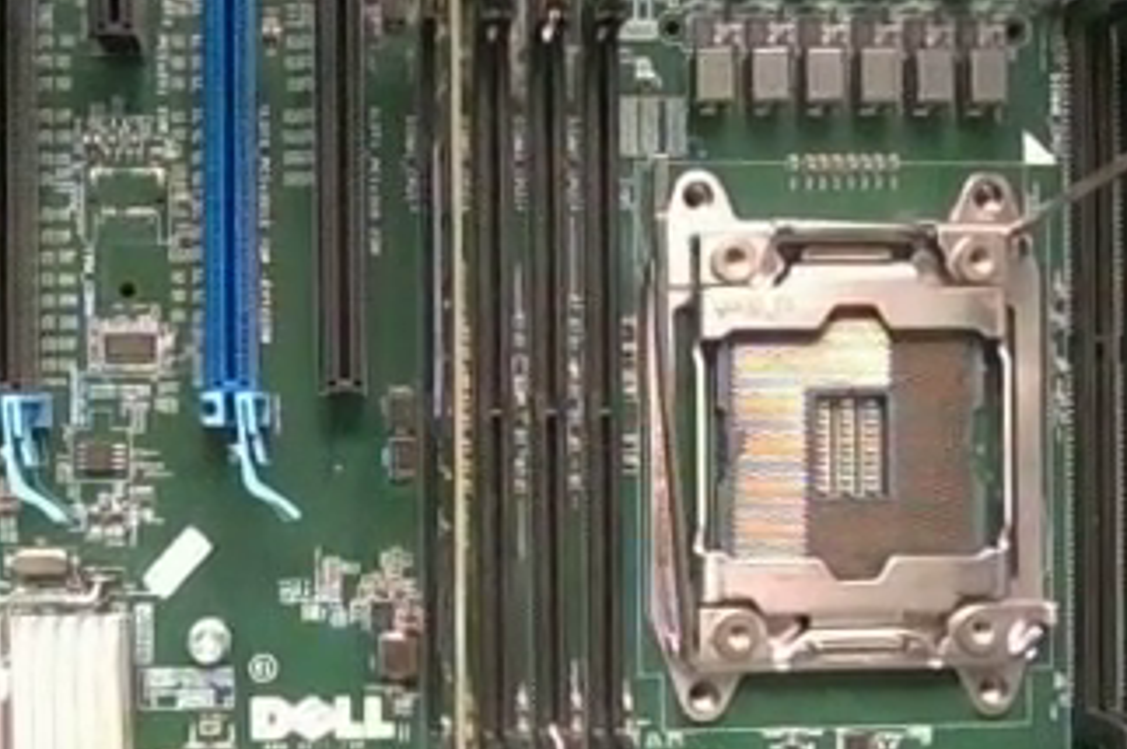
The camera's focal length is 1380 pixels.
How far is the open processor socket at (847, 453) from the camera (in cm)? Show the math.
Physical size ≈ 8.4 cm
Edge pixels: (841, 222), (853, 669)
Apparent size = √((853 − 841)² + (669 − 222)²) = 447 px
Depth = focal length × physical size ÷ apparent size = 1380 × 8.4 ÷ 447 = 25.9 cm
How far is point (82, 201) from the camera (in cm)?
25.7
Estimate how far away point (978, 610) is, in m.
0.256
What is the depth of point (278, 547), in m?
0.258
